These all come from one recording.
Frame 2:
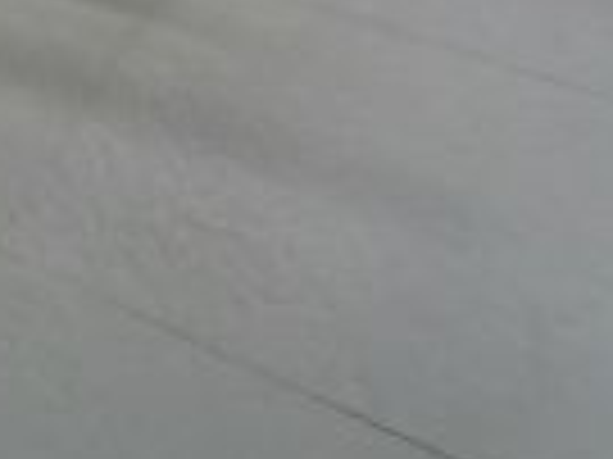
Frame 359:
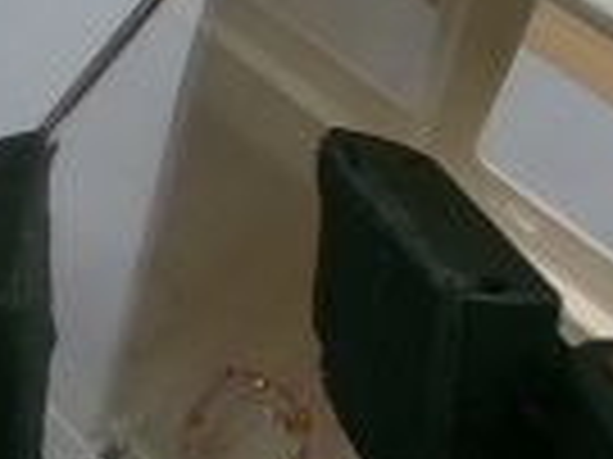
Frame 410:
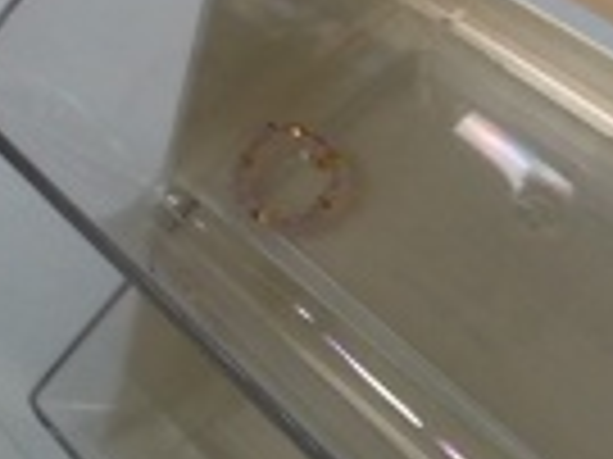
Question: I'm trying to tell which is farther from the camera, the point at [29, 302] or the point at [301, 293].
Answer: I think the point at [29, 302].

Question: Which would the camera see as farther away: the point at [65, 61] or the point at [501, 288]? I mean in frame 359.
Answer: Looks like the point at [65, 61].

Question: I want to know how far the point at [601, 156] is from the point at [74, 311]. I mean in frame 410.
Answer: roughly 7.4 inches

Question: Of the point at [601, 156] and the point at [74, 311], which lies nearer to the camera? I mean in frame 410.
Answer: Going with the point at [601, 156].

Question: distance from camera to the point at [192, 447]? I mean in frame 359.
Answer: Around 7.2 inches.

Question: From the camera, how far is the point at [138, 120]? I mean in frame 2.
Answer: 8.9 inches from the camera.

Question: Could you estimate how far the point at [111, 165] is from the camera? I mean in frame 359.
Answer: The point at [111, 165] sits about 14.5 inches away.

